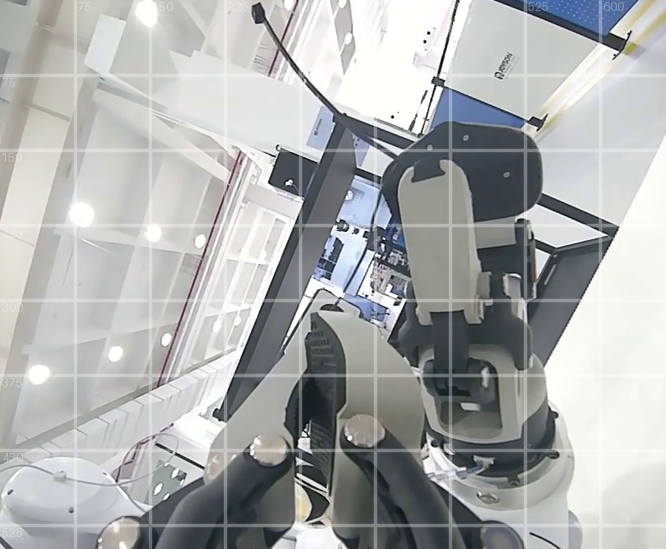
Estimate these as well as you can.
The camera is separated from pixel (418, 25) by 4.28m.
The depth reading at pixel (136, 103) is 2.83m.
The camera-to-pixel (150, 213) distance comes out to 3.61m.
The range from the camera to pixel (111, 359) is 3.79m.
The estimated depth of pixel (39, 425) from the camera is 3.11m.
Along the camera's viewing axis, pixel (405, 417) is 0.09m out.
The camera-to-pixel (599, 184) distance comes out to 1.93m.
